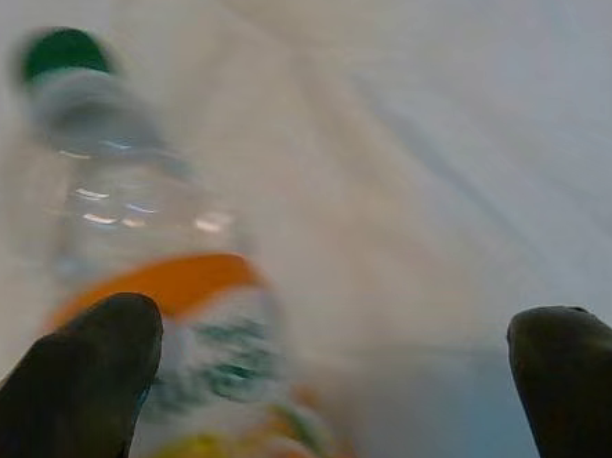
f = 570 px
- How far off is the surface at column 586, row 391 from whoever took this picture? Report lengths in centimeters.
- Maybe 7.6 centimeters.
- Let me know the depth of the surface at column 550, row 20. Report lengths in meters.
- It's 0.199 meters away.
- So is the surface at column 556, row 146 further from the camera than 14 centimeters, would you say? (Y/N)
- Y
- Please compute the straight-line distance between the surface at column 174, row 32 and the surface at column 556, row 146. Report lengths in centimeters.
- Just about 15.0 centimeters.
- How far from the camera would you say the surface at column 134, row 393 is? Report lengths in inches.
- About 3.4 inches.
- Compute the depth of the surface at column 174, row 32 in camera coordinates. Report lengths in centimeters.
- Somewhere near 22.8 centimeters.
